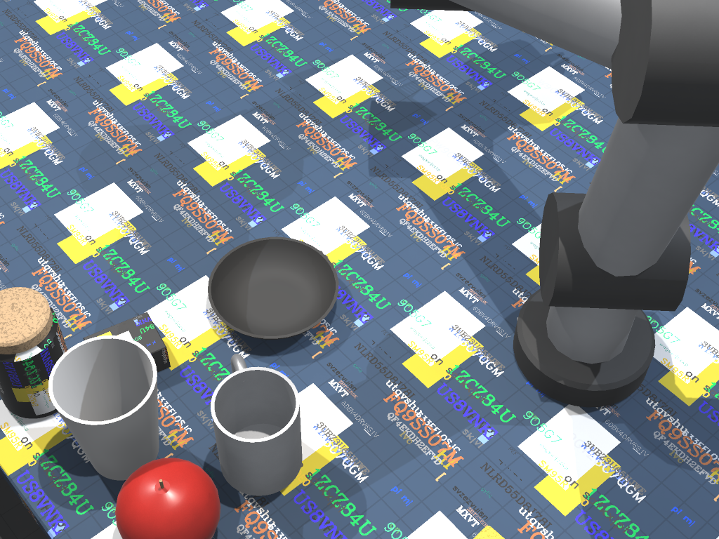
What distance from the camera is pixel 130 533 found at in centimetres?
80.5

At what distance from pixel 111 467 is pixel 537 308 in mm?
407

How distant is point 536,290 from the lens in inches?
40.79

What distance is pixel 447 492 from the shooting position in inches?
35.16

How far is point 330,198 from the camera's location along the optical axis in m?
1.111

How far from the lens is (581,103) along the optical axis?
3.985 ft

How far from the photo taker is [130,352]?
0.861 metres

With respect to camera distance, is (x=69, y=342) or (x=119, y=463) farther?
(x=69, y=342)

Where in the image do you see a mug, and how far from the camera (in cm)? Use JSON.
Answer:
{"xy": [257, 416], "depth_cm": 91.9}

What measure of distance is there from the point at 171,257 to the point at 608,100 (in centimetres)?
53.8

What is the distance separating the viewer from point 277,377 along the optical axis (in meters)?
0.864

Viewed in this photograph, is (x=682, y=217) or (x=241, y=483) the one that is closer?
(x=682, y=217)

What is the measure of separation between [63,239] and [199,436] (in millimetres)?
279

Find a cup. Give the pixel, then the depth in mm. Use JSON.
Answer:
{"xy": [107, 394], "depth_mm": 898}

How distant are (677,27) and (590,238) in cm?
26.3

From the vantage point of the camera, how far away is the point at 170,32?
1285 millimetres

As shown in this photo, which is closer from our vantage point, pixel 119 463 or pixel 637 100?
pixel 637 100

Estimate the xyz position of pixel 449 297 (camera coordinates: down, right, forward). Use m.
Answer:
(0.027, 0.088, 1.028)

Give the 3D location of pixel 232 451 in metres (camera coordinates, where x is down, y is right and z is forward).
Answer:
(0.146, -0.101, 0.840)
